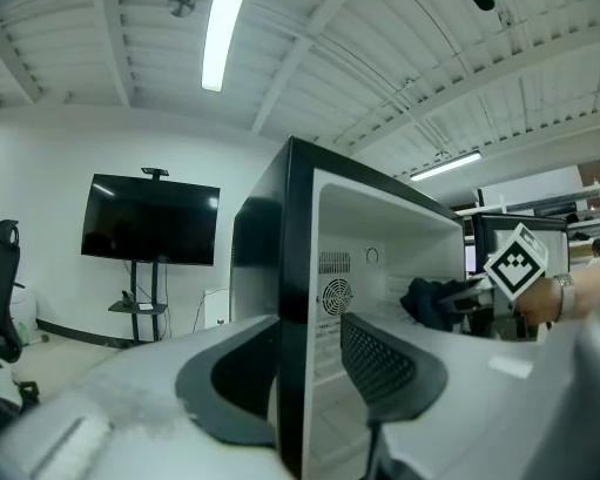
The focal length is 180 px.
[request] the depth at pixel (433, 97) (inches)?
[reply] 51.2 in.
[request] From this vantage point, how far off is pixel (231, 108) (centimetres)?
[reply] 180.8 cm.
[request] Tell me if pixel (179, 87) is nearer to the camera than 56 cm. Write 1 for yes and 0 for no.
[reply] 0
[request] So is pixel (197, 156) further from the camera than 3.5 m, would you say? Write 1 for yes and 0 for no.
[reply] 0
